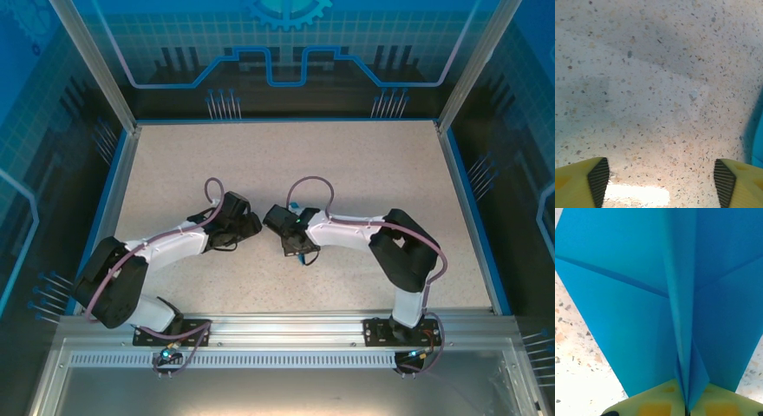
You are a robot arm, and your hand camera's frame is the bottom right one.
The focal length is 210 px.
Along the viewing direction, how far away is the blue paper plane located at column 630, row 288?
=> About 8.6 centimeters.
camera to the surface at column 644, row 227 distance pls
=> 8.2 centimeters or so.
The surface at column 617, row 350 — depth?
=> Roughly 9.4 centimeters from the viewpoint.
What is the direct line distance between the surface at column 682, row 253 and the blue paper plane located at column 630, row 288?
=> They're about 2.5 centimeters apart.
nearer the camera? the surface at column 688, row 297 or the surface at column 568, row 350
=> The surface at column 688, row 297.
